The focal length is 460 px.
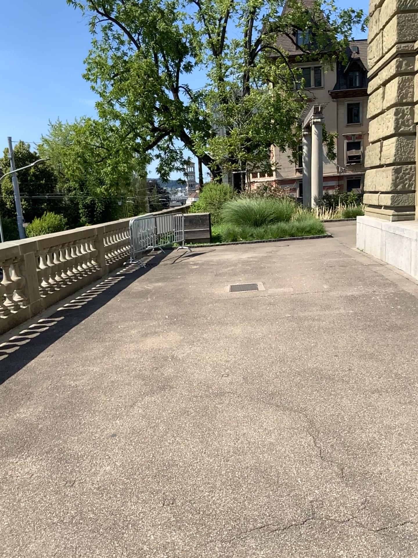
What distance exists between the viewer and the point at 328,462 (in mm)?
2580

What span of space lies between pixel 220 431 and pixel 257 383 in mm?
764

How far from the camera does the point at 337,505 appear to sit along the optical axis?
87.8 inches

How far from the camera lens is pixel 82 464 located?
280 centimetres

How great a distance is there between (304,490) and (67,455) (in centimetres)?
148

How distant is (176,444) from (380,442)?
4.02 feet

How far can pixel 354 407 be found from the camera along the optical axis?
314 cm

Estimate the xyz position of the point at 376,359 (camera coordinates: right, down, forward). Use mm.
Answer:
(1417, 729, 3908)

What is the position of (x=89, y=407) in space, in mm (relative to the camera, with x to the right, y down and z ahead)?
(-904, 1024, 3537)

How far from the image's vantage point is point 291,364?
402 cm

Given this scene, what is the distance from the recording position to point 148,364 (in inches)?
171

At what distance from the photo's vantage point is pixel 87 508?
7.86 ft

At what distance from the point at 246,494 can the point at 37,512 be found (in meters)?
1.08

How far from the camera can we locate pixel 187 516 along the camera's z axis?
2.24 m

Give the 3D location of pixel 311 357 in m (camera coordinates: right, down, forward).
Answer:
(0.92, 0.75, 4.12)

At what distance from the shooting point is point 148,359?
445cm
